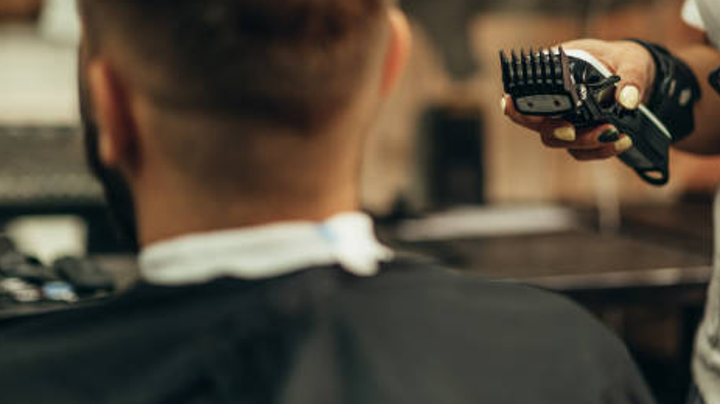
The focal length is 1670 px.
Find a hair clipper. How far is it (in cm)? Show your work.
Location: (585, 103)
Endpoints: (499, 52), (667, 156)
Size in the image = sqrt((667 - 499)^2 + (156 - 52)^2) = 198 px
True size ≈ 17.3 cm
Distance from the camera = focal length * true size / size in the image = 1670 * 17.3 / 198 = 145.9 cm
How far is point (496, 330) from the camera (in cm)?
119.1
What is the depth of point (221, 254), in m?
1.174
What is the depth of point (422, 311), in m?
1.177
